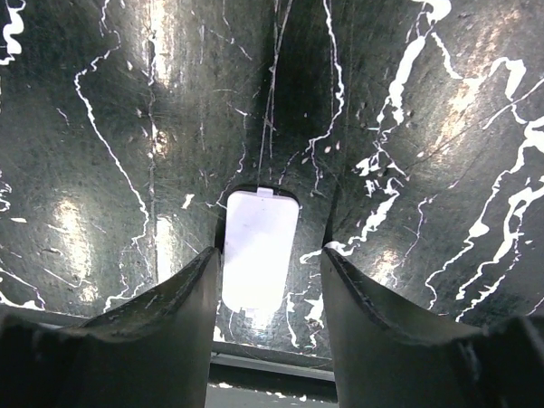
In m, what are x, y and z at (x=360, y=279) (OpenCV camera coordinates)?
(0.027, 0.023, 0.107)

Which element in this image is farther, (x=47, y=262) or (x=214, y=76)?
(x=47, y=262)

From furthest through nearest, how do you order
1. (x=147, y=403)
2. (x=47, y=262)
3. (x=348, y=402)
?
1. (x=47, y=262)
2. (x=348, y=402)
3. (x=147, y=403)

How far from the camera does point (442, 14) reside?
97 millimetres

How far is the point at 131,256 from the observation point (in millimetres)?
160

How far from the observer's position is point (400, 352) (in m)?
0.054

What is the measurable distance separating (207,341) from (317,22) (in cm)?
10.4

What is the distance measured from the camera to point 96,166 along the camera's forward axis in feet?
0.440

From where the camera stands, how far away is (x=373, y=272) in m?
0.154

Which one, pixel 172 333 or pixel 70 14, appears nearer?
pixel 172 333

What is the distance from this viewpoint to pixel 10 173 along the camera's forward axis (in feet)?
0.456

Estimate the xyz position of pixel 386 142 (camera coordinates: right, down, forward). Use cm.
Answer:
(3.8, -2.1, 12.0)

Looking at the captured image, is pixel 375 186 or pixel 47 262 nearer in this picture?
pixel 375 186

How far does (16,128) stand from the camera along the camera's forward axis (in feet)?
0.418

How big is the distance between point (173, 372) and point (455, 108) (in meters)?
0.110

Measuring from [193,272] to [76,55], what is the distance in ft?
0.254

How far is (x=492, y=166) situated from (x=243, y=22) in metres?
0.095

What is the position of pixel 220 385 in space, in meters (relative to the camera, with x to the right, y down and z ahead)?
(-0.032, 0.113, 0.216)

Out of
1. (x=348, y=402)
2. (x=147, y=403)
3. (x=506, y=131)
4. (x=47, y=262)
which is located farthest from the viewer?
(x=47, y=262)

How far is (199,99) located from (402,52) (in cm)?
6.4

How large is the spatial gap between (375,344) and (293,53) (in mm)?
83

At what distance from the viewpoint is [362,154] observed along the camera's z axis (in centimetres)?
12.3

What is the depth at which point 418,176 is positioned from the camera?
126 millimetres
